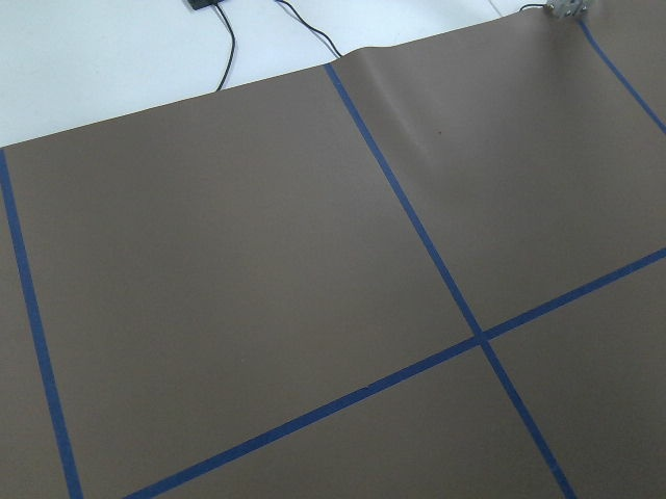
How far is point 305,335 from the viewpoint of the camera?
0.485 metres

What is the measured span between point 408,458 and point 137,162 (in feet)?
1.387

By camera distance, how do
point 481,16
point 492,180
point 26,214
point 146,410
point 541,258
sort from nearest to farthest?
1. point 146,410
2. point 26,214
3. point 541,258
4. point 492,180
5. point 481,16

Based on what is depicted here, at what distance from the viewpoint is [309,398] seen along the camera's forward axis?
461mm

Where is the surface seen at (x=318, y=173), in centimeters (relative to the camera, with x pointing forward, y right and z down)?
(56.5, -1.6, -9.2)

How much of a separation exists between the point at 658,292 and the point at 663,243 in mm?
68

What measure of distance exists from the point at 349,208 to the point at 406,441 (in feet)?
0.829

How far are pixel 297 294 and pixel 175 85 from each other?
41.9cm

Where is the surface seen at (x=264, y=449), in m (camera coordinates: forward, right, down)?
(0.438, -0.062, 0.180)

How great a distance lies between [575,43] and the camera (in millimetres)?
706

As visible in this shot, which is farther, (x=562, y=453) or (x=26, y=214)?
(x=26, y=214)

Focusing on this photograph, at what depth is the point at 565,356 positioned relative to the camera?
0.507 m

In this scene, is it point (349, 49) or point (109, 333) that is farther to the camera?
point (349, 49)

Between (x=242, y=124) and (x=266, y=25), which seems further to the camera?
(x=266, y=25)

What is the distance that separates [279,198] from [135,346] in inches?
8.48

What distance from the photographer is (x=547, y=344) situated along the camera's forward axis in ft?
1.673

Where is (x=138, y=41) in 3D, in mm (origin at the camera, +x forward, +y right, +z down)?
(753, -303, -329)

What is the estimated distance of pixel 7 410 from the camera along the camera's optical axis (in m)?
0.428

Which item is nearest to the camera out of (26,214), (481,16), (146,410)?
(146,410)

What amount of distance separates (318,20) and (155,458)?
2.328ft

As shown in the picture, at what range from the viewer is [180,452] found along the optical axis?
1.408 ft

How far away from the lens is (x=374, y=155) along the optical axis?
58.4cm

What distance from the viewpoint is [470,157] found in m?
0.600
